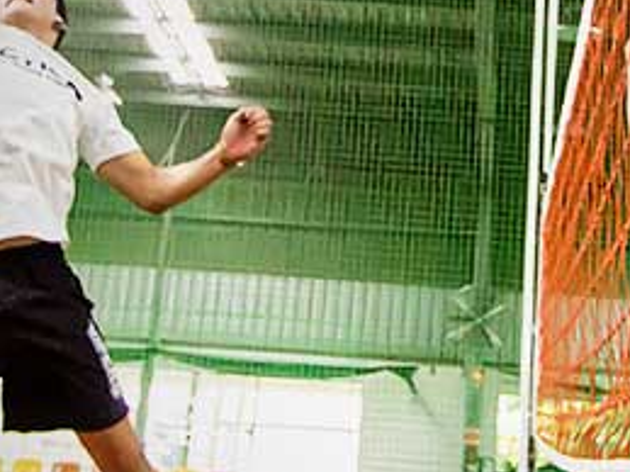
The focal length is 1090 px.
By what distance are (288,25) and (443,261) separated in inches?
86.2

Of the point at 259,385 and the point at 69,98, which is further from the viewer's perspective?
the point at 259,385

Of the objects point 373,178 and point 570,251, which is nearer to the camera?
point 570,251

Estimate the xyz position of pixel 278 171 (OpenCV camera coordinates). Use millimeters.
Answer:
(-248, -480, 8271)

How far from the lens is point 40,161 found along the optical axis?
272 cm

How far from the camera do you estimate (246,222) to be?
31.9 ft

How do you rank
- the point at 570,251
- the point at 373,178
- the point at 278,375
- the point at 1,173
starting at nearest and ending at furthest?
the point at 1,173, the point at 570,251, the point at 373,178, the point at 278,375

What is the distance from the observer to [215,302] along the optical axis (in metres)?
10.4

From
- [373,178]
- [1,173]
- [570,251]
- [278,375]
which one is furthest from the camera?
[278,375]

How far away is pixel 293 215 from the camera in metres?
8.64

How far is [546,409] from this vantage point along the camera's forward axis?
3.72 m

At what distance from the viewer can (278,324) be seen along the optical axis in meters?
10.2

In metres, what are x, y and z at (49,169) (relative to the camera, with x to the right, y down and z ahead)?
(-0.61, -0.16, 2.75)

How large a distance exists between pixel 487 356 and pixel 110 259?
12.2 ft

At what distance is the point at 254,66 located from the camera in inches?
349

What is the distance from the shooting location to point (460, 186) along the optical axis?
25.9 ft

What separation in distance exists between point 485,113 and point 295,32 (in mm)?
1764

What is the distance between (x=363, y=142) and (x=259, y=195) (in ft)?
7.40

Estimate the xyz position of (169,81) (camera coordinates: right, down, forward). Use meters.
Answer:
(-1.19, -1.31, 9.58)

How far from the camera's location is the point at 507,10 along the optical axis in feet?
27.4

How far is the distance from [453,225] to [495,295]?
172cm

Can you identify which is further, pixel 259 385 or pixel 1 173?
pixel 259 385

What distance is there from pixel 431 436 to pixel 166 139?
4.02 meters
